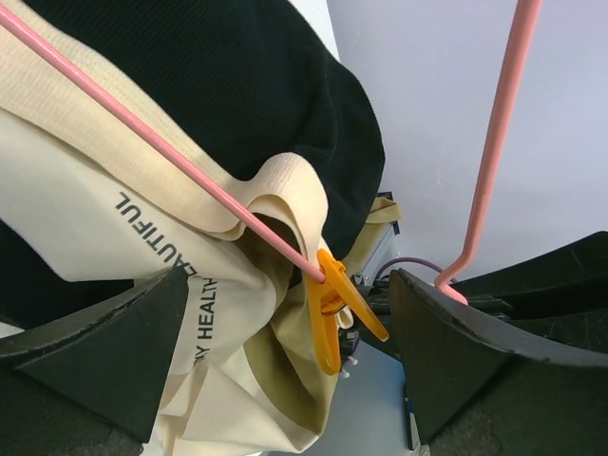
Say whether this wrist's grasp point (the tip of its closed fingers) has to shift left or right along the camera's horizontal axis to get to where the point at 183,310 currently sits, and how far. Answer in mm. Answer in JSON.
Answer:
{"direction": "left", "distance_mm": 41}

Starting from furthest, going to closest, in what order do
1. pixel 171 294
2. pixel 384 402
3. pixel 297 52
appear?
1. pixel 384 402
2. pixel 297 52
3. pixel 171 294

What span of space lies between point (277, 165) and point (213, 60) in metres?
0.058

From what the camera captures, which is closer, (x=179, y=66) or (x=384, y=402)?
(x=179, y=66)

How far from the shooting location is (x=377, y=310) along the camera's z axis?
179mm

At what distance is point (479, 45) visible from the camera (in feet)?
1.815

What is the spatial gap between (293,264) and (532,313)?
12.1cm

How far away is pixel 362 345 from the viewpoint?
1.988 feet

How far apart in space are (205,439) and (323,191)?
13.2 centimetres

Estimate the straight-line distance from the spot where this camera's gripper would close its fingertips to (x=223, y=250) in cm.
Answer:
3.9

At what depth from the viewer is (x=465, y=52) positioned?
56.6 centimetres

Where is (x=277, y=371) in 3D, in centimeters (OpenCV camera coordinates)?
(-1.4, 8.3, 22.2)

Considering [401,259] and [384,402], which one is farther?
[401,259]

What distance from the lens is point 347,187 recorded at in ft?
0.762

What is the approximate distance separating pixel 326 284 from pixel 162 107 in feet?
0.327

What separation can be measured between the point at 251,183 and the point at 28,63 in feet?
0.296

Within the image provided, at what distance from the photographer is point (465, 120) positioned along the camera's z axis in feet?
1.996

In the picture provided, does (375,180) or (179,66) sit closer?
(179,66)

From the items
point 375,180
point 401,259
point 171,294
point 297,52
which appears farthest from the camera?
point 401,259

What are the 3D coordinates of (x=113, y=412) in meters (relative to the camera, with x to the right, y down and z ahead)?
(-0.047, 0.045, 0.091)

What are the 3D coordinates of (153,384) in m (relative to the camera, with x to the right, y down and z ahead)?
(-0.046, 0.047, 0.115)

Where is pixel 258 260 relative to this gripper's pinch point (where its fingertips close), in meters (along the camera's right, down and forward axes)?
(-0.017, -0.003, 0.040)

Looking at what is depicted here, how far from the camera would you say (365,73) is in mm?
646

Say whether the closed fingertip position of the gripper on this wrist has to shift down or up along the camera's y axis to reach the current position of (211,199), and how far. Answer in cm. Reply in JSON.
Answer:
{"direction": "up", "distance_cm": 3.2}

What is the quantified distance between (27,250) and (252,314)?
0.324 ft

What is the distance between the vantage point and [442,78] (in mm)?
596

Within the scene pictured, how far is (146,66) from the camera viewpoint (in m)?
0.148
